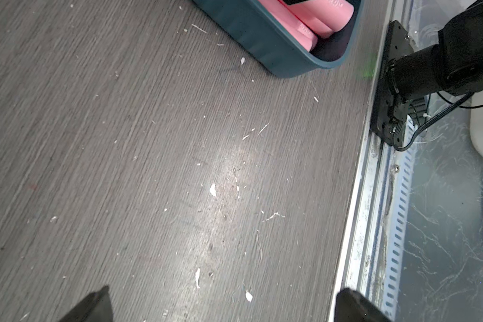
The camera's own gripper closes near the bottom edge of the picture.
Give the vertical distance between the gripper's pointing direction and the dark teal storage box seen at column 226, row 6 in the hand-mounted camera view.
Up: 0.093 meters
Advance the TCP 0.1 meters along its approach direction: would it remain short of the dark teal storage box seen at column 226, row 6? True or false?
True
